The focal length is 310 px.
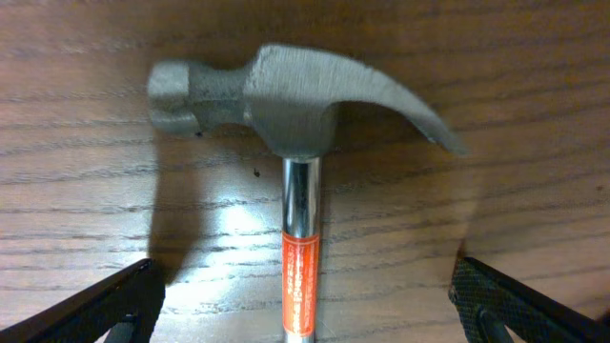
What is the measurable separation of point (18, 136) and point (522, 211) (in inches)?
5.51

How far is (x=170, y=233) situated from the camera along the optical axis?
3.62 inches

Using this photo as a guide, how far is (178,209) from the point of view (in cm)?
8.9

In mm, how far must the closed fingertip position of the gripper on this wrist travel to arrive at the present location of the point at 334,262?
12

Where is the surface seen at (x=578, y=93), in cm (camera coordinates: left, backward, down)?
(-6.8, -7.5, -1.9)

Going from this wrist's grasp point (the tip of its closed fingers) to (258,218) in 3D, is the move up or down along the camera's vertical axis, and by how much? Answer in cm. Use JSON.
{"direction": "up", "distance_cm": 2.1}

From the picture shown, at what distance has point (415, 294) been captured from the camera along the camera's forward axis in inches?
3.95

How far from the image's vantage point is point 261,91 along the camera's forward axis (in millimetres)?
65

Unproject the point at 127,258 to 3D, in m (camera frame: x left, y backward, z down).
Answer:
(0.055, -0.096, 0.028)

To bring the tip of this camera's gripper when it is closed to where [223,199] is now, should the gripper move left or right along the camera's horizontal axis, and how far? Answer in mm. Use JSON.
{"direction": "left", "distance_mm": 22}

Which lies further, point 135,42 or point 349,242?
point 349,242

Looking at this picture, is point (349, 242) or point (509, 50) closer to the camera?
point (509, 50)

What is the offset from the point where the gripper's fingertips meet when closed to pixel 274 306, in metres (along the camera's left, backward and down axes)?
(0.009, -0.008, 0.010)

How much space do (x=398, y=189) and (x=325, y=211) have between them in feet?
0.070

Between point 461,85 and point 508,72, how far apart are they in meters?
0.011

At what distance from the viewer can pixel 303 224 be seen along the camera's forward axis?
0.256ft

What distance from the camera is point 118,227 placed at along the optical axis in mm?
91

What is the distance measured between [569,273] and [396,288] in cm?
5.4

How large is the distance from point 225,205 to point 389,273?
5.5 cm

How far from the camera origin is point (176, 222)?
0.090m

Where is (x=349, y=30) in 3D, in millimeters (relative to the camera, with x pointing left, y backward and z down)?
(-11, -70, -32)

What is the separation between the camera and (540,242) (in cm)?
9.2

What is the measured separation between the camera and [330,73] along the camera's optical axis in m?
0.066
